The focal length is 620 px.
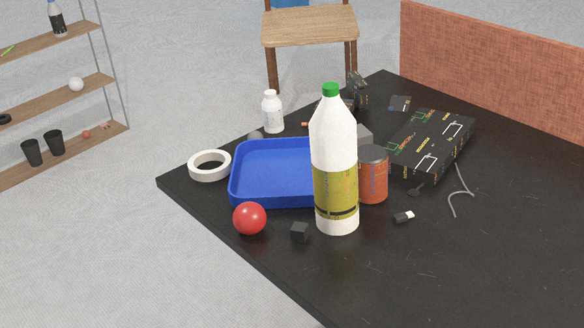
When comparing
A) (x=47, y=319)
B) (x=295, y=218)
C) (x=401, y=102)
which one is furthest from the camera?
(x=47, y=319)

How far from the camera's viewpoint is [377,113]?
1.63 m

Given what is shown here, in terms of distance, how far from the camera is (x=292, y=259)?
3.908ft

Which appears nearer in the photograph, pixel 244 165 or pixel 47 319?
pixel 244 165

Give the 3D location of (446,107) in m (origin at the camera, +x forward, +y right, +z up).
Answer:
(1.624, 0.403, 0.147)

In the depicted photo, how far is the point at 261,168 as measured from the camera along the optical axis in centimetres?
145.3

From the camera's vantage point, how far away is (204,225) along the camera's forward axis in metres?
1.34

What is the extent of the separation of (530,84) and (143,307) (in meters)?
1.40

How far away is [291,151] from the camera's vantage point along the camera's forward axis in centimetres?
150.6

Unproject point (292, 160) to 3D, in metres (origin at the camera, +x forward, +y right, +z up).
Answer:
(1.472, 0.002, 0.008)

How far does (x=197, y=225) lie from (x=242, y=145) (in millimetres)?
1011

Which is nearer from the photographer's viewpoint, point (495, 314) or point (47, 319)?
point (495, 314)

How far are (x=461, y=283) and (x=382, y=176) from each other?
0.914ft

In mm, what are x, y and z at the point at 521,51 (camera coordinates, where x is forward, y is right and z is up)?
(1550, 570, 281)

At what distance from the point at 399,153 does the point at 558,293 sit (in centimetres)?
46.9

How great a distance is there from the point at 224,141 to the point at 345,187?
5.999 ft

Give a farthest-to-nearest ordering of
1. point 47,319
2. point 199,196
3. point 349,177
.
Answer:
point 47,319 > point 199,196 > point 349,177

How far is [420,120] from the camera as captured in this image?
1.51 metres

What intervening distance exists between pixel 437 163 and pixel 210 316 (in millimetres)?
1026

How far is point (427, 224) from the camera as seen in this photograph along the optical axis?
124.6 cm

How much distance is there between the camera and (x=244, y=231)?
1.24 metres

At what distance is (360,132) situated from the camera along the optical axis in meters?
1.45
